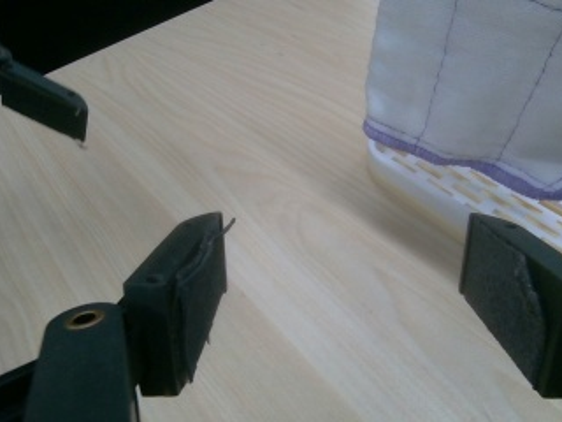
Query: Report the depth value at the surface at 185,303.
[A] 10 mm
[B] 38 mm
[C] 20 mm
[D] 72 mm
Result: D
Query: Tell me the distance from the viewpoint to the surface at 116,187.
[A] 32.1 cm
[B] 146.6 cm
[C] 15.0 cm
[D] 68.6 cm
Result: A
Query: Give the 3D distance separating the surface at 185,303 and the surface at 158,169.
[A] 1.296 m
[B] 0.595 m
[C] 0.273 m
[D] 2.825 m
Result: C
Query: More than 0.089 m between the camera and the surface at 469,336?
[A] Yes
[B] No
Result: A
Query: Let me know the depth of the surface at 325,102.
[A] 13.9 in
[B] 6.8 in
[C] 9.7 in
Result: A
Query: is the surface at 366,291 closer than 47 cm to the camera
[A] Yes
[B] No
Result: A
